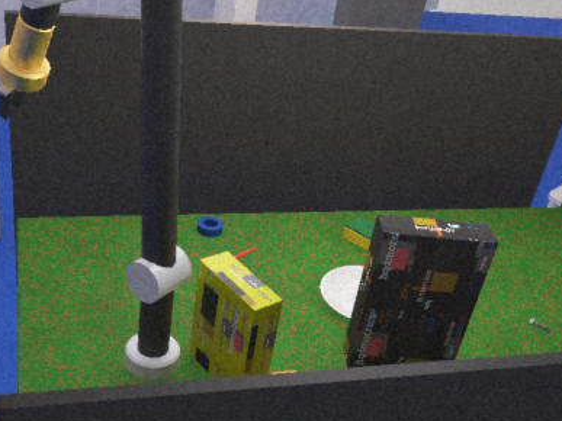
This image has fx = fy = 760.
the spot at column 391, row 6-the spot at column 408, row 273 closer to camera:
The spot at column 408, row 273
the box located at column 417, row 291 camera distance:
1.3 metres
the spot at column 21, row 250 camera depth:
1.5 metres
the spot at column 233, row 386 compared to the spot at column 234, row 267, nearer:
The spot at column 233, row 386
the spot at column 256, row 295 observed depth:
1.2 metres
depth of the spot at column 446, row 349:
1.4 metres
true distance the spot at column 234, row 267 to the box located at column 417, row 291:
0.3 metres
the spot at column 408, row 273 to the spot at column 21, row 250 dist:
0.8 metres
